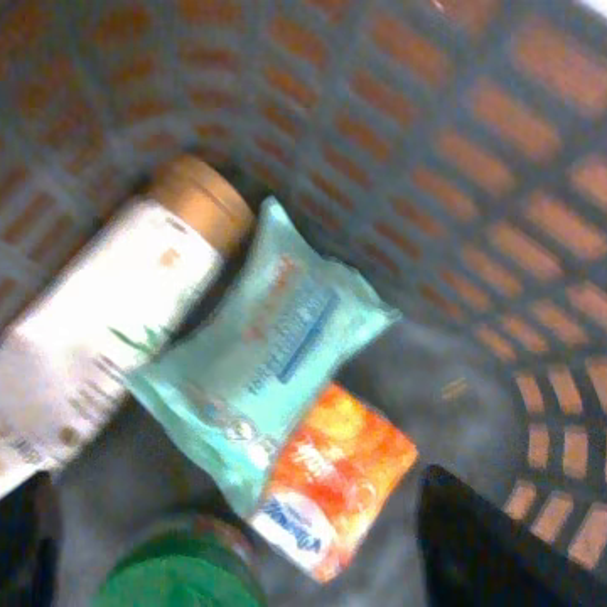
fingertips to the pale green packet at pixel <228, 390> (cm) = 14
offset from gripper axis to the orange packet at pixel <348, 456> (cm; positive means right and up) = 5, -10
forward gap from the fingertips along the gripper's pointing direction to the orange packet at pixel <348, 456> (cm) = 12
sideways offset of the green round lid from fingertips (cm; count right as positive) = -2
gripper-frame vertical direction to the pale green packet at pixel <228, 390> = down
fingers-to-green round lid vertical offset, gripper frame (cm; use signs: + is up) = -8
